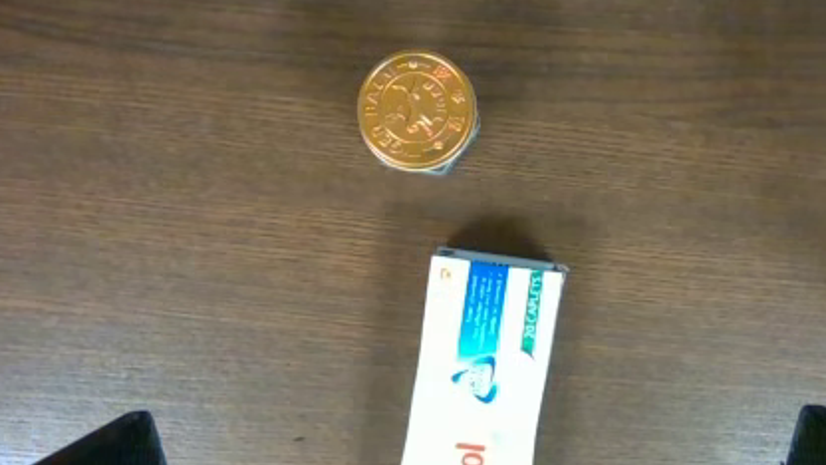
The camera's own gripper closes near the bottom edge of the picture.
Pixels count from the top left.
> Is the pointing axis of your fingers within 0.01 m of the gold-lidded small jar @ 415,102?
No.
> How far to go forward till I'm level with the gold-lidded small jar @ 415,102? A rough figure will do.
0.14 m.
